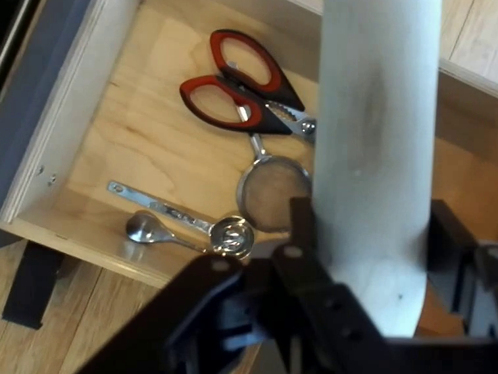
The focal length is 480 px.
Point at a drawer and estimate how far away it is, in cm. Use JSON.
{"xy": [93, 127], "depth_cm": 46.8}
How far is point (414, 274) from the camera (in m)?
0.15
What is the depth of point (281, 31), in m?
0.47
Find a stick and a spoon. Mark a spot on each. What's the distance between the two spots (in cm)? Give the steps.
Stick: pixel (380, 45), depth ≈ 13.9 cm
Spoon: pixel (146, 230), depth ≈ 46.1 cm
Offset across the image ≈ 17.8 cm
Depth offset = 46.1 − 13.9 = 32.2 cm
Distance = √(offset across the image² + depth offset²) = √(17.8² + 32.2²) = 36.8 cm
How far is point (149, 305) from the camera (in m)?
0.10
